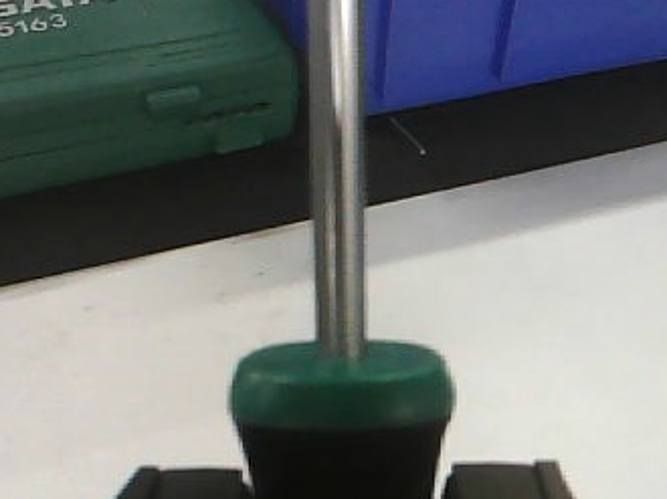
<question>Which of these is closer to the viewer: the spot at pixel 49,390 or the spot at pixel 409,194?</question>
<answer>the spot at pixel 49,390</answer>
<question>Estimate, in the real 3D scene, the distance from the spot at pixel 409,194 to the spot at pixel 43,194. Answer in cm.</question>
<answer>26.2 centimeters</answer>
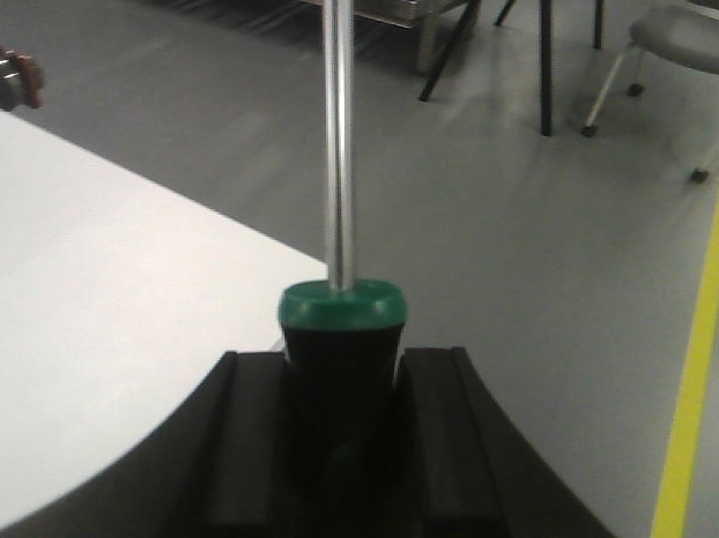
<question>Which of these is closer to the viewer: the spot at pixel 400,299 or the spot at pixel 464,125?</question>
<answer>the spot at pixel 400,299</answer>
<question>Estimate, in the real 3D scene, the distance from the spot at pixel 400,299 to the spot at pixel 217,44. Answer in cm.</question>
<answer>297.7 centimeters</answer>
